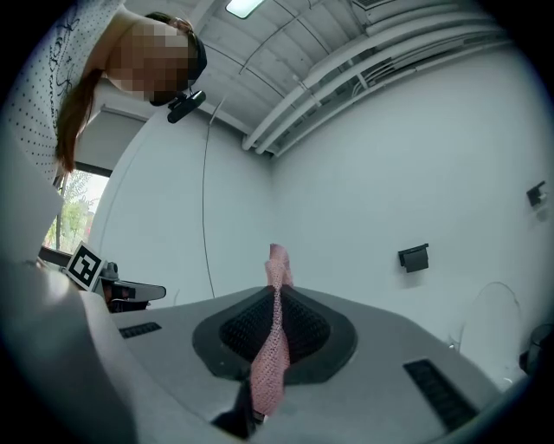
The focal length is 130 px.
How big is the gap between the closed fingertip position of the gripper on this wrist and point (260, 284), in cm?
111.3

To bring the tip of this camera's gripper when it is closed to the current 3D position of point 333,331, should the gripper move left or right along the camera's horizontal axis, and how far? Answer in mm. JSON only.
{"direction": "right", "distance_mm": 32}

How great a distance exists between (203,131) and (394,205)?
181.1 cm

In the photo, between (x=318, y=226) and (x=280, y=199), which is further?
(x=280, y=199)

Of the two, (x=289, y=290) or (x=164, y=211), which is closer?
(x=289, y=290)

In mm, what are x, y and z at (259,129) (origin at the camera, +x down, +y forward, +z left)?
(-1008, 1260, 208)

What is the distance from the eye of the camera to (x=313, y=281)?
106.4 cm

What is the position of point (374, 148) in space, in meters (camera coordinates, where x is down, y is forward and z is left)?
(-0.575, 0.819, -0.760)

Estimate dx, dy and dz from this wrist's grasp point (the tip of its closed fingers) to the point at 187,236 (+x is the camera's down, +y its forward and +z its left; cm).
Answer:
(4.9, 68.8, 61.8)

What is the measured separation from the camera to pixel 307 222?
1209mm

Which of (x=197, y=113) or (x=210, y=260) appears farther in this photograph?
(x=197, y=113)

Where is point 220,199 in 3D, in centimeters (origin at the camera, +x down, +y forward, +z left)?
(-19.3, 106.5, 49.8)

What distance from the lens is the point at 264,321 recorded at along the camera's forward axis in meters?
0.083

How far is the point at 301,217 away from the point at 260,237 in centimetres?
44.9

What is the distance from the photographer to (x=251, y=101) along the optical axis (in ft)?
3.824

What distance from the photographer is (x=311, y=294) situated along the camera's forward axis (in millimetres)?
88

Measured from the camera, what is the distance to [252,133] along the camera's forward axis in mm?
1300

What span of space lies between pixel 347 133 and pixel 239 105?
3.978 ft

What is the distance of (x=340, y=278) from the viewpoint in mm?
903

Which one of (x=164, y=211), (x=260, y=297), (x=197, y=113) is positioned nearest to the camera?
(x=260, y=297)

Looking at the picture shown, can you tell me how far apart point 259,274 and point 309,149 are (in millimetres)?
1368

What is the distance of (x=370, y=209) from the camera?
2.704ft

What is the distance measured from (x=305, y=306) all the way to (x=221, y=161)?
4.594 ft

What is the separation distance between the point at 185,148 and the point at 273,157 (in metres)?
1.125

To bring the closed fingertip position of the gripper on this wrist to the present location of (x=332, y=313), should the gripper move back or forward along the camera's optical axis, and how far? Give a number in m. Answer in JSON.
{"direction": "back", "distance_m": 0.045}

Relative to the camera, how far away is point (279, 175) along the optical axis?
159.9cm

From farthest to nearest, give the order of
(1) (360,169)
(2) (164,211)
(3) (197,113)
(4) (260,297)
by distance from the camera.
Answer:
(3) (197,113)
(1) (360,169)
(2) (164,211)
(4) (260,297)
